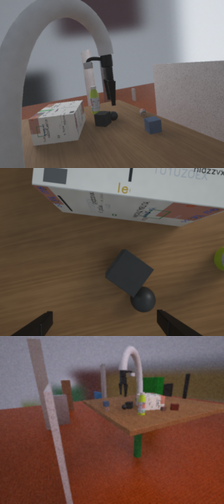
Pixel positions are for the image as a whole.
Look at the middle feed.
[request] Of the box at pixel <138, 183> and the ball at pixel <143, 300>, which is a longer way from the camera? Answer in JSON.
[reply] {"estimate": "ball"}
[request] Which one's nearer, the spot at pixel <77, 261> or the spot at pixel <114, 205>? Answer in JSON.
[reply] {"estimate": "spot at pixel <114, 205>"}
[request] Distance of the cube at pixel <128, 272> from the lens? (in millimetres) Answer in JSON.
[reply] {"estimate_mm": 180}
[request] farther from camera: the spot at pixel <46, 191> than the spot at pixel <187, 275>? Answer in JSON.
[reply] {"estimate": false}
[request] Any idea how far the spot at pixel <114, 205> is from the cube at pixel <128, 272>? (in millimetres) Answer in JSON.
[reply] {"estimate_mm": 89}
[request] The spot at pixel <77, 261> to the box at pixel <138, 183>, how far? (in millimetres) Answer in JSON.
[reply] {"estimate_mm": 152}
